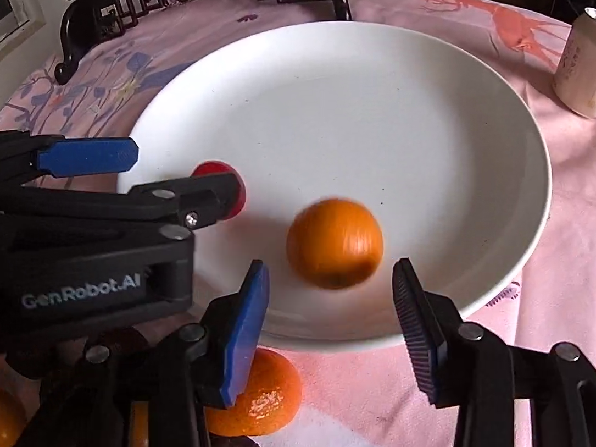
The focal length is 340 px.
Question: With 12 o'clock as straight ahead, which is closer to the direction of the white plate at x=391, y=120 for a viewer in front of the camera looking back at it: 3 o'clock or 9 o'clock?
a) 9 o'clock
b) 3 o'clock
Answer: a

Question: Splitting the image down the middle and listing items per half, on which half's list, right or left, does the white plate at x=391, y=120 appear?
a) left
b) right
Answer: b

